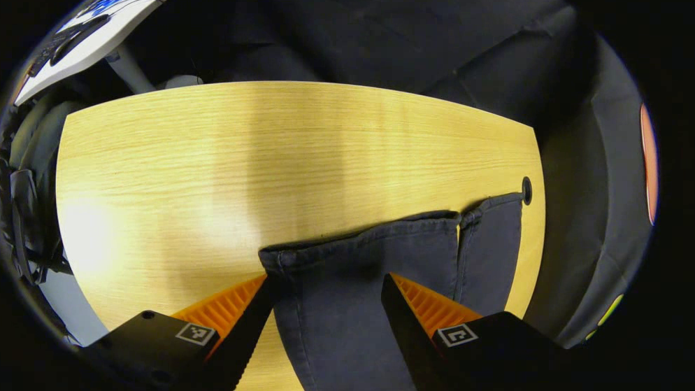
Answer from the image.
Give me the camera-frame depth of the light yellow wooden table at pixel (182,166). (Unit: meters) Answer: 0.121 m
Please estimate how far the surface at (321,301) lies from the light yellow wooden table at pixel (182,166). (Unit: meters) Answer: 0.150 m
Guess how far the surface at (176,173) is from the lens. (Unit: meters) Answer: 0.119 m
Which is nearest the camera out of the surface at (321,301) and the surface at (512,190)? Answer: The surface at (321,301)
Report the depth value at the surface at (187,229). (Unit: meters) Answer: 0.122 m
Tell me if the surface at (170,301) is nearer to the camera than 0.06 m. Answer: No
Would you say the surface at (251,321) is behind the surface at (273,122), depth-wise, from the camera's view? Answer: No
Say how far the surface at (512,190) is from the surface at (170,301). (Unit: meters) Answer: 0.421 m
